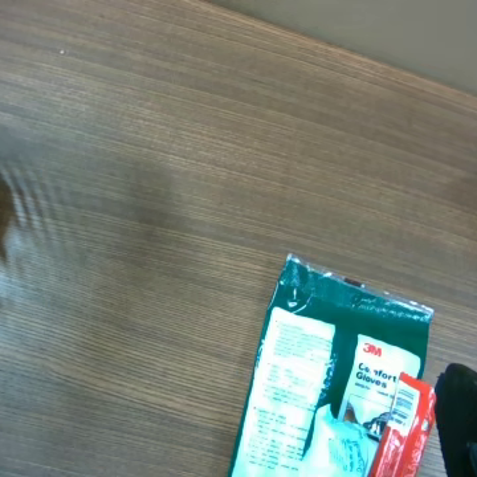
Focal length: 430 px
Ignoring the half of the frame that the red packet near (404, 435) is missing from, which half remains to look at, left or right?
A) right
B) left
A)

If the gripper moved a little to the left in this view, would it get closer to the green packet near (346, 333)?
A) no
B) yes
A)

